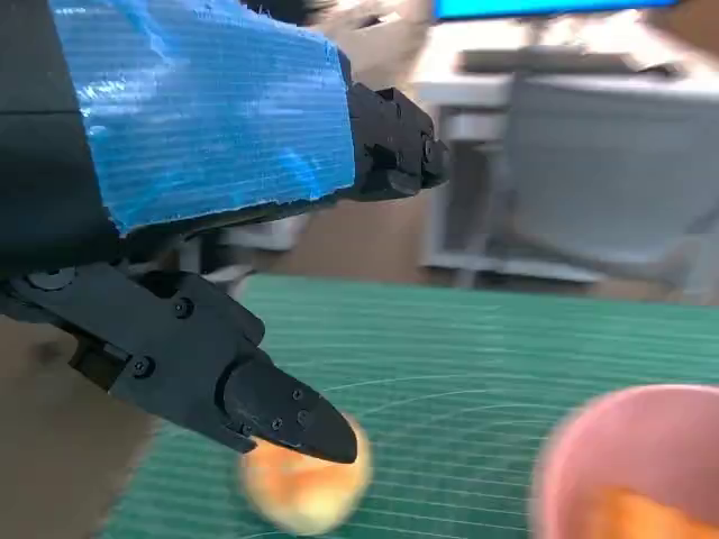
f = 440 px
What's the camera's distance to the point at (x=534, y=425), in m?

0.333

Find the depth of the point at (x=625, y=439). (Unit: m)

0.249

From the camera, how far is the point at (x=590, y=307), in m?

0.448

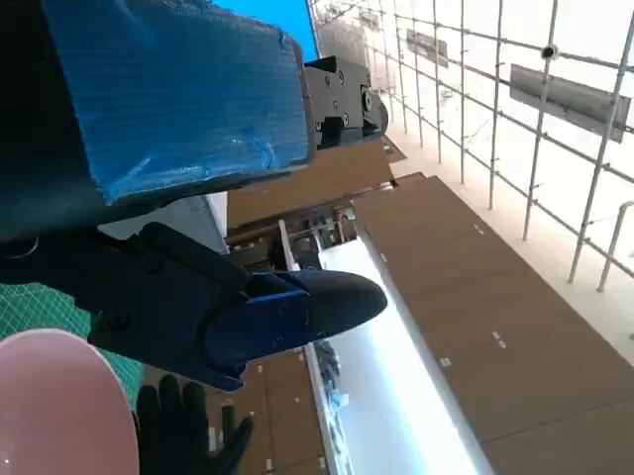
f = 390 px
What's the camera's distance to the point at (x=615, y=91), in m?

2.372

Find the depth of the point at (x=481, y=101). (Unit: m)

3.733

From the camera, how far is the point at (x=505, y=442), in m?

1.698

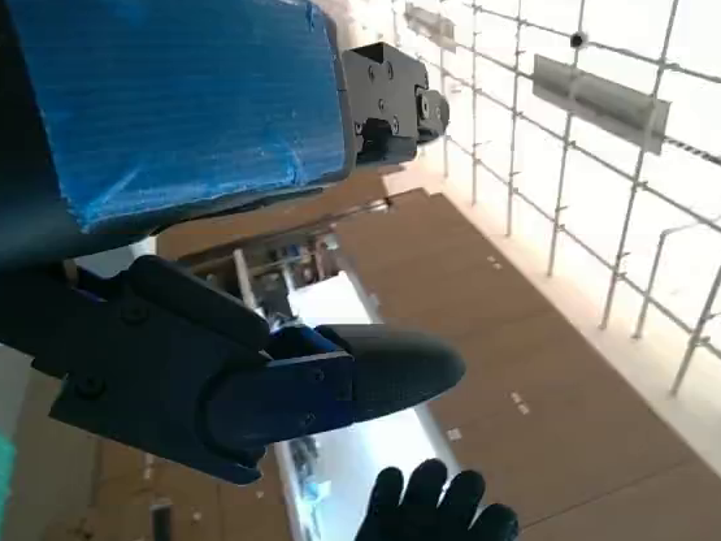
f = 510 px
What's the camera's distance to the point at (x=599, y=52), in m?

2.896

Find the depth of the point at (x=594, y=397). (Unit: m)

2.156

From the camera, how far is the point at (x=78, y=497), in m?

2.002

